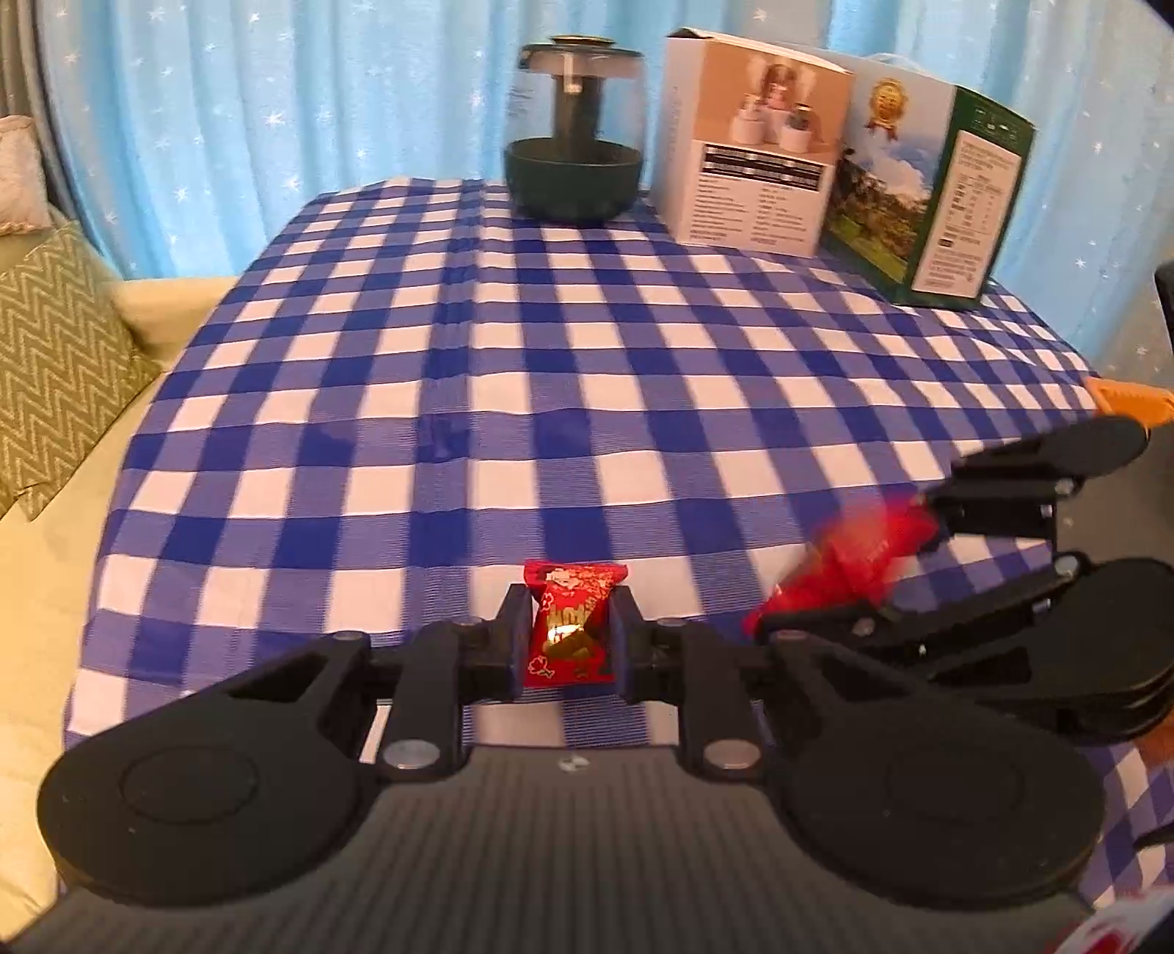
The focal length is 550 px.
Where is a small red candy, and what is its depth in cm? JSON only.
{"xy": [574, 585], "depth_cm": 15.4}
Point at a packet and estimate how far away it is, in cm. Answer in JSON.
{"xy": [844, 557], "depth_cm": 15.4}
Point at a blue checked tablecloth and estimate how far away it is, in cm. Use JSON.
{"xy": [587, 367], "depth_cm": 29.0}
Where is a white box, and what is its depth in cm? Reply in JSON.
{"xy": [757, 145], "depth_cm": 37.3}
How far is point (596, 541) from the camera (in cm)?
21.5
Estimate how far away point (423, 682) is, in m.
0.076
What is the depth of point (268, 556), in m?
0.195
